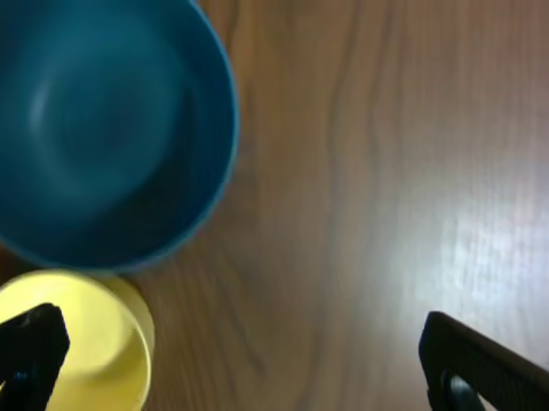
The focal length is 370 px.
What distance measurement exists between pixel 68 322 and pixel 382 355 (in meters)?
0.236

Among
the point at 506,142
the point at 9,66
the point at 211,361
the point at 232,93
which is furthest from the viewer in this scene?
the point at 211,361

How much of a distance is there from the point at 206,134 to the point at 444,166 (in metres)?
0.156

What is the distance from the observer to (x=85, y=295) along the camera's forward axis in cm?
26.6

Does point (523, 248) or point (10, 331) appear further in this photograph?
point (523, 248)

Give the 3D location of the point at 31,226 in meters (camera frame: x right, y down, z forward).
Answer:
(-0.148, 0.013, 0.212)

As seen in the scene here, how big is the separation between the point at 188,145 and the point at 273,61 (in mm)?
79

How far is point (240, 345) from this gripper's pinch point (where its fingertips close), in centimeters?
19.2

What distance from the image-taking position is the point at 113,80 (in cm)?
23.9

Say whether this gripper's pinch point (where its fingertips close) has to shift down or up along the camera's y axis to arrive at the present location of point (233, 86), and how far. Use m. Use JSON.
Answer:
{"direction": "up", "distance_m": 0.095}

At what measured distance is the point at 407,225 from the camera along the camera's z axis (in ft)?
0.853

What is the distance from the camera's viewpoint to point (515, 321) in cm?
27.1

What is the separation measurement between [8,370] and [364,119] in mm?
229

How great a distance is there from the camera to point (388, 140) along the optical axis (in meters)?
0.251

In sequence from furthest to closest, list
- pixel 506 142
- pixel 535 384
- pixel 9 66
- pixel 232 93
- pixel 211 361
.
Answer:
pixel 211 361 > pixel 506 142 > pixel 9 66 > pixel 232 93 > pixel 535 384

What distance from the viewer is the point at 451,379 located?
0.284 ft

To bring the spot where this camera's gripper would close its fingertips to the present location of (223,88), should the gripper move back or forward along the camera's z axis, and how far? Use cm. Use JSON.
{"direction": "forward", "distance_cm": 10.2}

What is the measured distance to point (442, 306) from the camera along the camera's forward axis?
269 millimetres

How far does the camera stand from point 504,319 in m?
0.271

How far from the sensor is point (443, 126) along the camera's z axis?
0.250 metres

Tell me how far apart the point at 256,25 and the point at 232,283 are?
17.6 centimetres

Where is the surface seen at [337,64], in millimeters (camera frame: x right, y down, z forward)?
(40, -91, 243)

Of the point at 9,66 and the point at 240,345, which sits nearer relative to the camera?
the point at 9,66

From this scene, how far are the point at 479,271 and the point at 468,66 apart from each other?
0.135 metres

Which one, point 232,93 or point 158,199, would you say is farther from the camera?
point 158,199

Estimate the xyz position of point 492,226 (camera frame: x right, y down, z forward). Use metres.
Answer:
(0.144, 0.014, 0.260)

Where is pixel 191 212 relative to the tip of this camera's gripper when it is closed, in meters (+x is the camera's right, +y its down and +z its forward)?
(-0.041, -0.030, 0.126)
